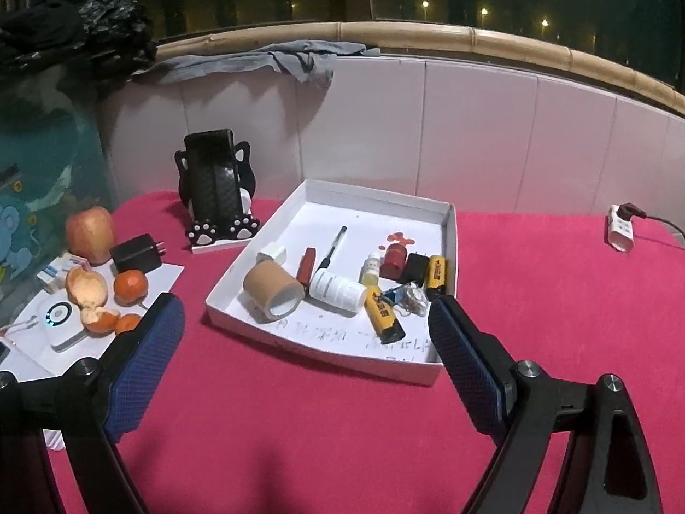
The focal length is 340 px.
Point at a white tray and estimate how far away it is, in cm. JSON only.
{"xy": [311, 216], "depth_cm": 55.0}
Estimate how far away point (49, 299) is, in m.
0.35
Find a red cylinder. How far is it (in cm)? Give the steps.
Location: (397, 252)
Endpoints: (388, 279), (400, 244)
Size in the image = sqrt((400 - 388)**2 + (279 - 244)**2) = 37 px
True size ~ 4.8 cm
Distance from the camera = focal length * true size / size in the image = 340 * 4.8 / 37 = 44.1 cm
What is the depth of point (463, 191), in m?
0.54
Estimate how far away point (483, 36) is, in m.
0.43
